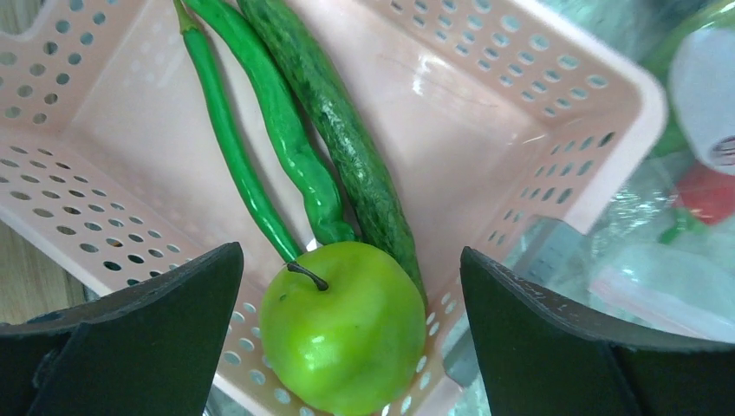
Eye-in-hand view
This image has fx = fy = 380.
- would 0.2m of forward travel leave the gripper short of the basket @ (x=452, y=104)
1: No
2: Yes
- 1: No
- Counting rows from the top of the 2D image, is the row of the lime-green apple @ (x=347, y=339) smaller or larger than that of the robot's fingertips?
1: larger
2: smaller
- 1: larger
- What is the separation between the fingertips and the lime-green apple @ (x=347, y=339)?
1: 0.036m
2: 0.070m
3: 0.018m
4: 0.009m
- 1: 0.036m
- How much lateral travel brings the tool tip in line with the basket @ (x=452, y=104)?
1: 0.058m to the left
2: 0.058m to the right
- 2: 0.058m to the right
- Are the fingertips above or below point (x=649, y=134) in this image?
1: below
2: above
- 1: below
